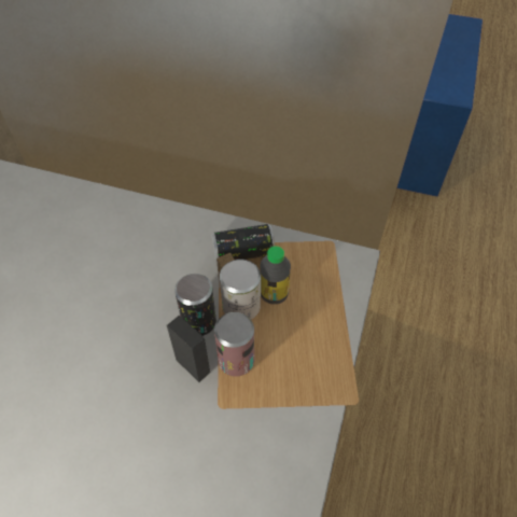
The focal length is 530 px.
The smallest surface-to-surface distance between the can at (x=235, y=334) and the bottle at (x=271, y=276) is 10 centimetres.
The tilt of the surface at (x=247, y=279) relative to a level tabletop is 0°.
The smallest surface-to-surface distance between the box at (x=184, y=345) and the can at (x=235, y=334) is 2 centimetres.
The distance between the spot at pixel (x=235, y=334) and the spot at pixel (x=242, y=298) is 10 centimetres.
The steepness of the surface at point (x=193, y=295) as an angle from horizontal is 1°.
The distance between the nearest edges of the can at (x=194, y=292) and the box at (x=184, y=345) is 3 centimetres.
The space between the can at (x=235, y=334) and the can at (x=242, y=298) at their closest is 5 centimetres.
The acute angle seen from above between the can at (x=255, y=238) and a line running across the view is 12°.
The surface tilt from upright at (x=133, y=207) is 90°.
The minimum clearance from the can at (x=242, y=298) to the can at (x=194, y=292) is 2 centimetres.
